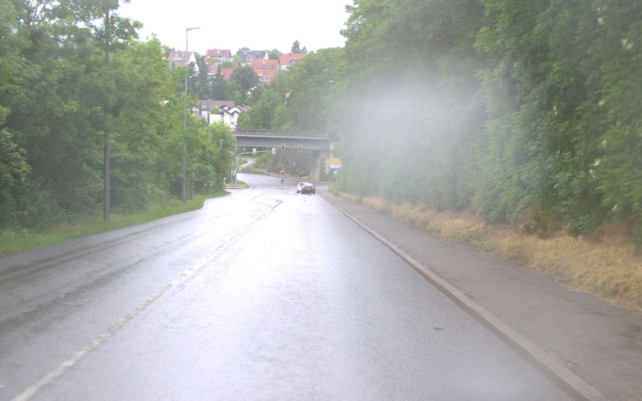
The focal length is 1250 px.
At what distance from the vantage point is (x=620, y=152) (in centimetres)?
1972

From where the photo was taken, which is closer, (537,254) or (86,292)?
(86,292)

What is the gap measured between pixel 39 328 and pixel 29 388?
3784mm

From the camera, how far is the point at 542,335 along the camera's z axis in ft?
39.3

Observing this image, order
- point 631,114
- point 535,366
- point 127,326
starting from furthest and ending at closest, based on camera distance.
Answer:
1. point 631,114
2. point 127,326
3. point 535,366

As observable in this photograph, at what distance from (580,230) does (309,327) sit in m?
10.7

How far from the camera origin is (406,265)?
2222 cm

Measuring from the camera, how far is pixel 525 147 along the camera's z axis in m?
29.1

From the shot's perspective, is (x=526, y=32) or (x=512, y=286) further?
(x=526, y=32)

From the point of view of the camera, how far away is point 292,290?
17812 millimetres

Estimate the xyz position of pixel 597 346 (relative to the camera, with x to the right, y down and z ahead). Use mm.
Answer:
(2495, 1313, 11281)

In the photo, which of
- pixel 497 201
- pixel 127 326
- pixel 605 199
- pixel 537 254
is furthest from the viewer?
pixel 497 201

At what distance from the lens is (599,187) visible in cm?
2174

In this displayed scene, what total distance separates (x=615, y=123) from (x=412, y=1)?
65.7 ft

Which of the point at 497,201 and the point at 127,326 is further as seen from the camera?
the point at 497,201

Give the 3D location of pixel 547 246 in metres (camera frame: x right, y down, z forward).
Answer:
(4.42, 0.89, 24.41)

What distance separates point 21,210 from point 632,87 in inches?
717

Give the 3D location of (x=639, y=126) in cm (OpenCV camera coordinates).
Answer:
(487, -113, 1913)

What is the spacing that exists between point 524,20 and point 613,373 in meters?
20.1

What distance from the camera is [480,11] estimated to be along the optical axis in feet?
118

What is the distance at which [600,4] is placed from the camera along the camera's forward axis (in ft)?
69.5

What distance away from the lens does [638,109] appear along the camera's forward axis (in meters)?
19.3

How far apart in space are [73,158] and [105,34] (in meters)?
5.63
